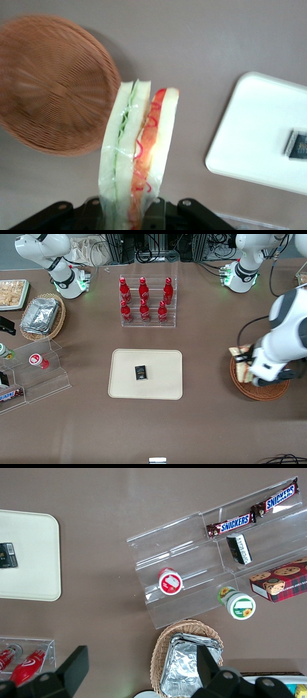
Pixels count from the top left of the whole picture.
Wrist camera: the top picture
Q: What is the distance between the sandwich at [139, 159] and the spot at [192, 34], measured point to point? Use mm.
A: 357
Q: Is the spot at [218, 179] at less than 200 millimeters from the camera? Yes or no?
A: no
Q: Which one is more distant from the lens: the sandwich at [139, 159] or the spot at [234, 28]?
A: spot at [234, 28]
Q: is the spot at [192, 34] further away than 900 millimeters from cam
Yes or no?
A: no
